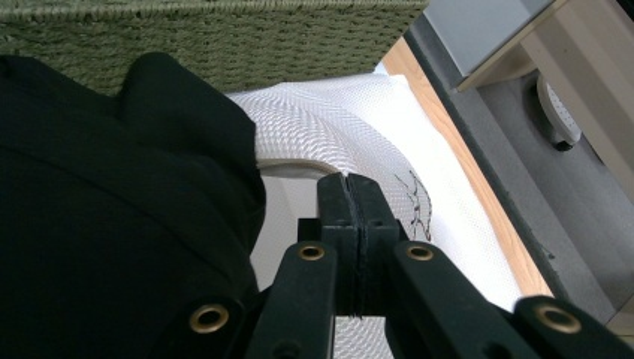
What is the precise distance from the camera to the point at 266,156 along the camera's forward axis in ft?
0.54

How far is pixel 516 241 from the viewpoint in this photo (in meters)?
0.44

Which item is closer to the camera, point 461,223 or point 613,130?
point 461,223

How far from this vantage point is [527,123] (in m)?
1.58

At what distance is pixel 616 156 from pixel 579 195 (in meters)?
0.46

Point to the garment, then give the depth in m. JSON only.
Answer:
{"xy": [112, 225], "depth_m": 0.096}

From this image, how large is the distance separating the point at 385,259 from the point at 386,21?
0.34m

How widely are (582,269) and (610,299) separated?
160mm

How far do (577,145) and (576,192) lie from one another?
0.30 meters

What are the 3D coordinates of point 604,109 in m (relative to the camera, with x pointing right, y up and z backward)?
(0.987, 0.237, -1.105)

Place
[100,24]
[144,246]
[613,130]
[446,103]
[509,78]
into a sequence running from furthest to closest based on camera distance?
[509,78]
[446,103]
[613,130]
[100,24]
[144,246]

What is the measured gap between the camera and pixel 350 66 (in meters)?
0.41

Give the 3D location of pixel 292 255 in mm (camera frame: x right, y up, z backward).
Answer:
(-5, -17, -72)

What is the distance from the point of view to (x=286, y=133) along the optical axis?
0.17 metres

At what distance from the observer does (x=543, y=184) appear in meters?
1.45

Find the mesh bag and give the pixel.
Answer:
(337, 127)

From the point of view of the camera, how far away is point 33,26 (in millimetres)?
201

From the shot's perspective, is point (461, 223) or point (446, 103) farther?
point (446, 103)

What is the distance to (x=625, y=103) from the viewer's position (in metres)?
1.06
